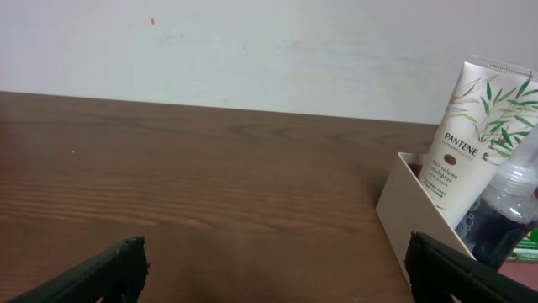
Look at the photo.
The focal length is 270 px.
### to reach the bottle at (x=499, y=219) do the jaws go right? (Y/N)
Y

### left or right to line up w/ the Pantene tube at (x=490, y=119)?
Right

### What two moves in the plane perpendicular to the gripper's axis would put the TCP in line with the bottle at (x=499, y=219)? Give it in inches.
8.1 inches to the right; 3.5 inches down

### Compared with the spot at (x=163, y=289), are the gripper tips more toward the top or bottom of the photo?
Top

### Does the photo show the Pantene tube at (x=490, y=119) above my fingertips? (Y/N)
Y

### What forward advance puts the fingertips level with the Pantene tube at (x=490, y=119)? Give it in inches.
About 5.4 inches

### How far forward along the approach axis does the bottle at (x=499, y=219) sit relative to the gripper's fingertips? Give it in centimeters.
About 12.1 centimeters

